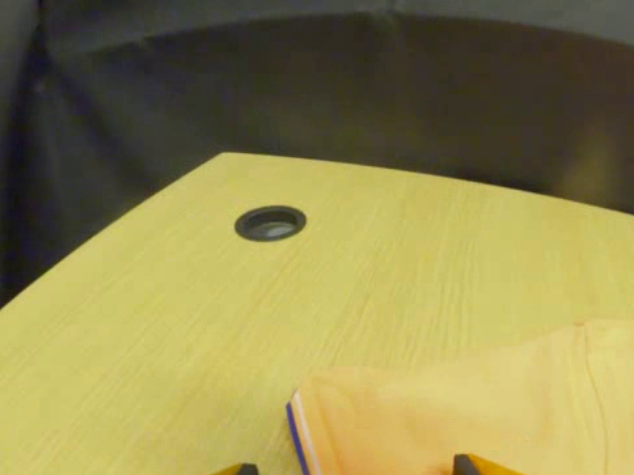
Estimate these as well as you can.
1. How far away does the desk @ x=131, y=351 sit from the point where this was shot?
(A) 203 mm
(B) 105 mm
(A)
2. So how far away from us is pixel x=487, y=144 in this picture?
(A) 699 mm
(B) 2325 mm
(C) 1275 mm
(D) 383 mm
(D)
3. So which is further, pixel x=449, y=436 or pixel x=246, y=467?
(A) pixel x=246, y=467
(B) pixel x=449, y=436
(B)
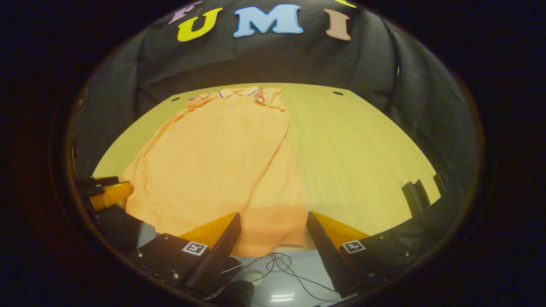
4. How far away does the table @ x=362, y=162 sit from the point where this was shot?
(A) 968 mm
(B) 222 mm
(C) 106 mm
(D) 464 mm
(B)
5. So how far away from us is the shirt @ x=222, y=162 in this picture?
(A) 102 mm
(B) 216 mm
(B)
6. So which is further, pixel x=351, y=125 or pixel x=159, y=188?
(A) pixel x=351, y=125
(B) pixel x=159, y=188
(A)
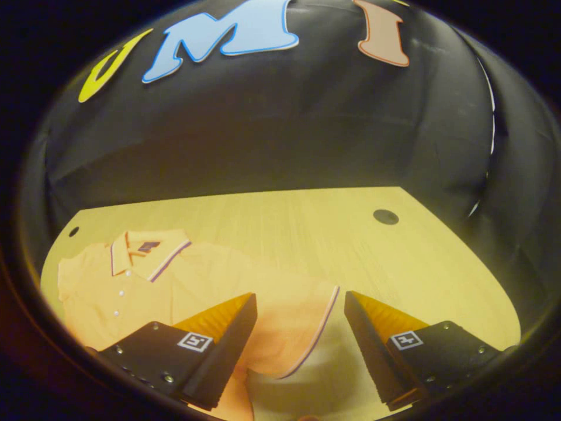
7. How far away does pixel x=278, y=354 sit from the point where this was shot?
(A) 194 mm
(B) 133 mm
(B)
8. So how far away from us is the pale wood-grain bench @ x=301, y=234 in this picture?
(A) 293 mm
(B) 658 mm
(C) 196 mm
(D) 439 mm
(A)
9. So which is further, pixel x=351, y=111 or pixel x=405, y=247?
(A) pixel x=405, y=247
(B) pixel x=351, y=111
(B)
